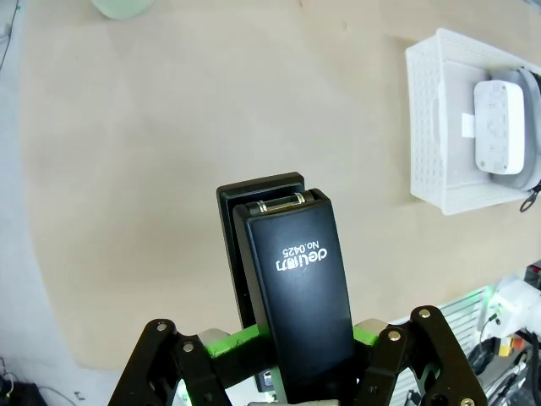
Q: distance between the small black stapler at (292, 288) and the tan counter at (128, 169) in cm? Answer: Roughly 25.9 centimetres.
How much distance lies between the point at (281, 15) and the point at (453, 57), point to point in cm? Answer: Roughly 24.7 centimetres.
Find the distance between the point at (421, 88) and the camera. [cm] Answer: Roughly 31.9 centimetres.
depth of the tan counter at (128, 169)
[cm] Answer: Roughly 29.2 centimetres.
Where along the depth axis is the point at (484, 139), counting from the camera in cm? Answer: Roughly 36.9 centimetres.
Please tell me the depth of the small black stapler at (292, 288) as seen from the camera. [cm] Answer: Roughly 9.4 centimetres.
